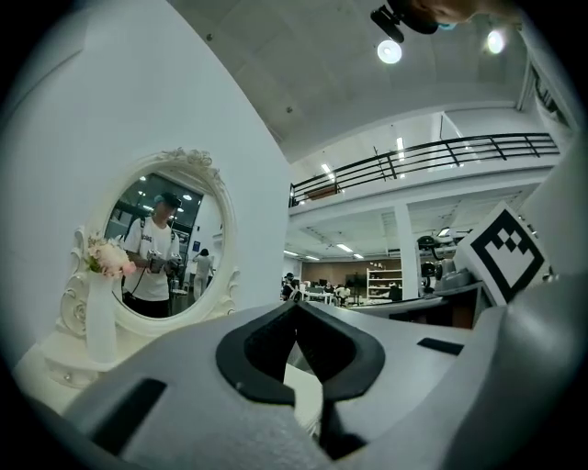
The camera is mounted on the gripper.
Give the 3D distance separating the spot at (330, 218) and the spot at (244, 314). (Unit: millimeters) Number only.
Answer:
2903
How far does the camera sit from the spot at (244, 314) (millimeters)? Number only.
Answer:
82
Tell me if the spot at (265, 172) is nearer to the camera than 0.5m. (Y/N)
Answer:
N
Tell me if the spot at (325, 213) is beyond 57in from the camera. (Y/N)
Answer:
Y
